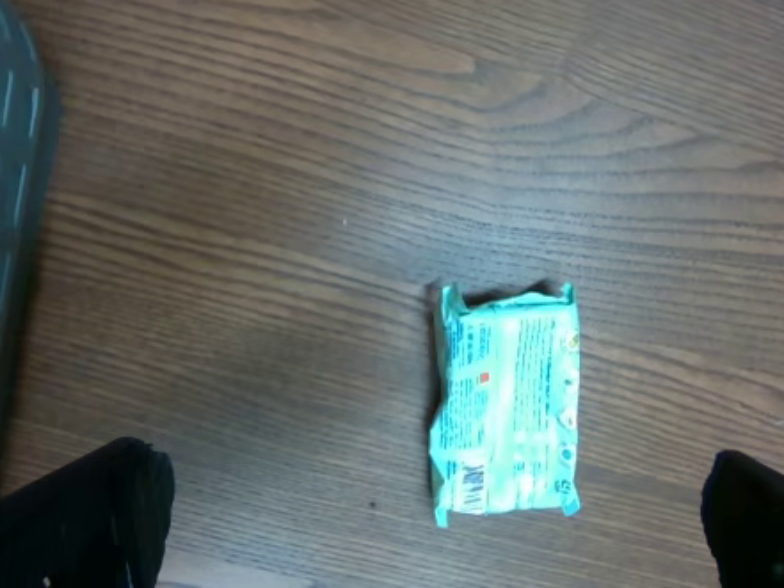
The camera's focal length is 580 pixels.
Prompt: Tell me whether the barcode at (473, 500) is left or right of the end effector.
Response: Right

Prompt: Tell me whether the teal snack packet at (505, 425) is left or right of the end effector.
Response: Right

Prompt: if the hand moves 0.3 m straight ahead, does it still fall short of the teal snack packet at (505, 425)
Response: No

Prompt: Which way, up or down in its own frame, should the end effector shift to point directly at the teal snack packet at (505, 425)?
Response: Down

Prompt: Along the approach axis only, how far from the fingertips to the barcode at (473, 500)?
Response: 14.0 cm

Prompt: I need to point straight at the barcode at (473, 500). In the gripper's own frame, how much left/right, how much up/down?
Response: 2.2 cm right, 16.0 cm down

